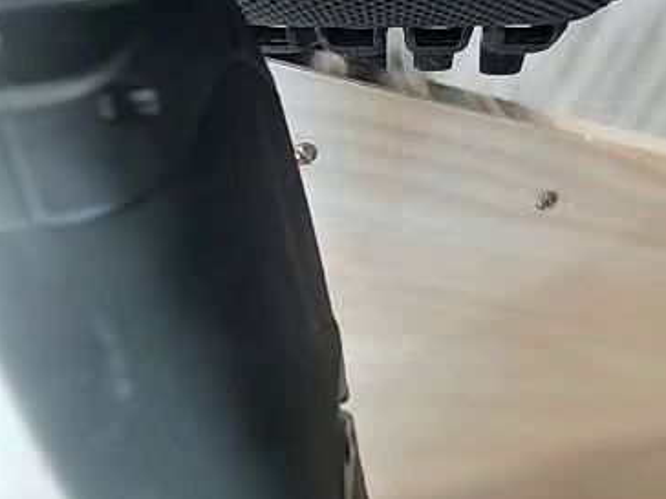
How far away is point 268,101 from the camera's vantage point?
0.07 m

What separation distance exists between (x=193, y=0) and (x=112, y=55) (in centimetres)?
1.0

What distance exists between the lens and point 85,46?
0.166 feet

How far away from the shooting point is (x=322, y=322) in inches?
3.22

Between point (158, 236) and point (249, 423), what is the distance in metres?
0.03

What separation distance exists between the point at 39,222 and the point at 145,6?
0.072 ft

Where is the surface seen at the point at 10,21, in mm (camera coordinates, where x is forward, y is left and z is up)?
(51, 28, 20)

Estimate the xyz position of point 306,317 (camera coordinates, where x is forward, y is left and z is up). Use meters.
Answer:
(0.075, 0.003, -0.009)

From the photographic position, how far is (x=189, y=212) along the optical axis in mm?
58

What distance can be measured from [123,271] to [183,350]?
0.037 feet

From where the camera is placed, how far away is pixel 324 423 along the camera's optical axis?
0.275 ft

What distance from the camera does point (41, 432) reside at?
0.227 ft

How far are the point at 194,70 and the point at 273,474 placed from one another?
0.05m

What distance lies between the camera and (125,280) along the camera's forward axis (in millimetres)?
58

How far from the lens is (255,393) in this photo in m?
0.07

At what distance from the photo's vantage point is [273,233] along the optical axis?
2.64 inches

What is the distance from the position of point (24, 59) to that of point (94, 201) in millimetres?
13

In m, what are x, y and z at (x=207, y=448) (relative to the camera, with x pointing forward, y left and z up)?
(0.071, 0.015, -0.023)
